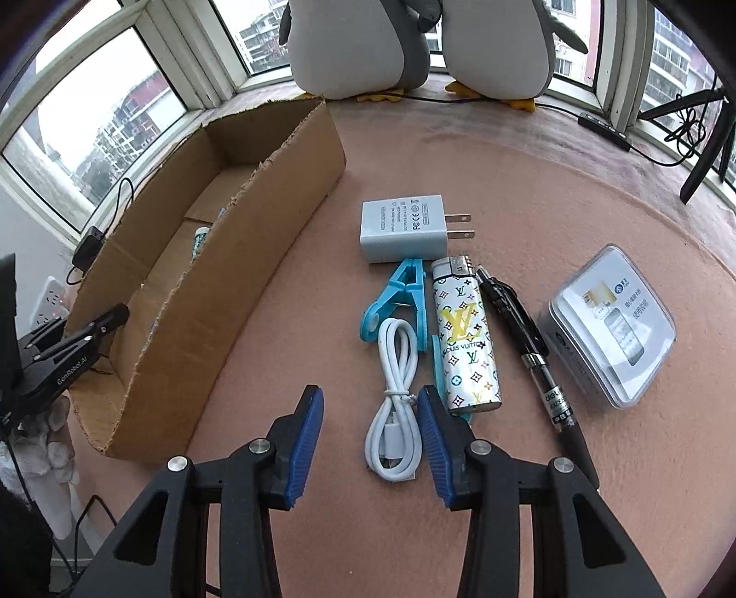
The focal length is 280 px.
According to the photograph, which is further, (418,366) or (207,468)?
(418,366)

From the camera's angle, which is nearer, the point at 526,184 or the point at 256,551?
the point at 256,551

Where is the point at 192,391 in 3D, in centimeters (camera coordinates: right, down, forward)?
(-10.0, 4.1, 13.6)

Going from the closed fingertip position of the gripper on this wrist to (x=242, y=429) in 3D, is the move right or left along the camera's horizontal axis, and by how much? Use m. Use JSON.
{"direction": "left", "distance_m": 0.074}

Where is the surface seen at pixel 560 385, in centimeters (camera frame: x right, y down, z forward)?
(9.6, 3.4, 11.7)

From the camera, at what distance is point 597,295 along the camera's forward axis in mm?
106

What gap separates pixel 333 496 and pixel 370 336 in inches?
3.29

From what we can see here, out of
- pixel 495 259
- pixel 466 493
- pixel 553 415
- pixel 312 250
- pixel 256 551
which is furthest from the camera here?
pixel 312 250

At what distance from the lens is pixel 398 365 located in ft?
0.426

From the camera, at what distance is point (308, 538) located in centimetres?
11.3

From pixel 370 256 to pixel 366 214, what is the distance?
2.5cm

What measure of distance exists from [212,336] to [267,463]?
9.6 centimetres

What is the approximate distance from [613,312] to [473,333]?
7.7cm

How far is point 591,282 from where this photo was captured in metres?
0.109

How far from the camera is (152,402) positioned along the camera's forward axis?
4.20 inches

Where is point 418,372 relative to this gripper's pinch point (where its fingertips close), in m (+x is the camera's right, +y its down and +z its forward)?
(0.023, -0.010, 0.008)

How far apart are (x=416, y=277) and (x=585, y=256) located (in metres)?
0.115

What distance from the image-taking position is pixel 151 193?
0.192 metres

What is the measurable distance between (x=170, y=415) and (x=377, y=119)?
30.9cm

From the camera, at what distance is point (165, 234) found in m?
0.223

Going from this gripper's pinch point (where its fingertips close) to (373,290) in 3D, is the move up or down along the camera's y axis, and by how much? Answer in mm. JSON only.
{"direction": "up", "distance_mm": 52}

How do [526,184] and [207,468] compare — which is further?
[526,184]

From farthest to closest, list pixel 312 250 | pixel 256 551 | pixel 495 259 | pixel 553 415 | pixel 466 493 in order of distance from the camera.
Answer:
pixel 312 250
pixel 495 259
pixel 553 415
pixel 466 493
pixel 256 551

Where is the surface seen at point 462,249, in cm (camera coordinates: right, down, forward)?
(5.5, -4.1, 15.9)

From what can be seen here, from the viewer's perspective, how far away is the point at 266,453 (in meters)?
0.072

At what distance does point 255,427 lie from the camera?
0.143 metres

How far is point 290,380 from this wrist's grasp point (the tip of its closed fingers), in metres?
0.049
